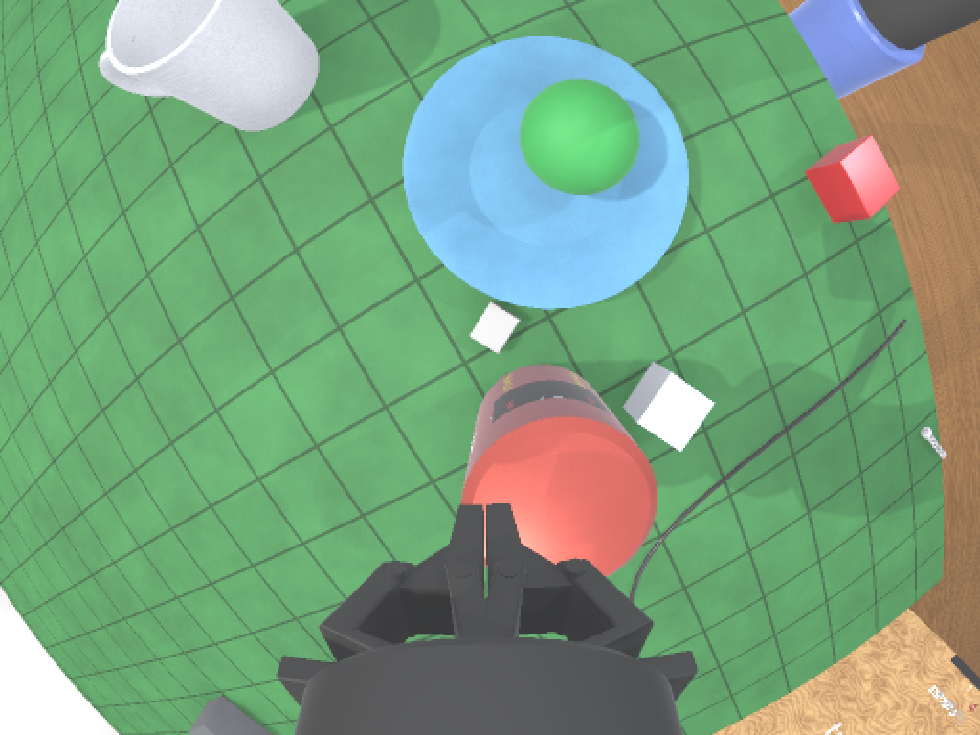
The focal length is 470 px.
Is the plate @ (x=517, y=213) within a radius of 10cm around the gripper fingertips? no
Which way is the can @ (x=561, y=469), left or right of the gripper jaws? right
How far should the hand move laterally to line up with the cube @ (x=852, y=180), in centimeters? 21.1cm right
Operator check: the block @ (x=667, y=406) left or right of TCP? right
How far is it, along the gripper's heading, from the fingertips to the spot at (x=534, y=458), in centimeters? 3.5cm
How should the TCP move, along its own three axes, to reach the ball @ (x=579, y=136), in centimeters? 4.1cm right, 10.1cm up, 11.5cm forward
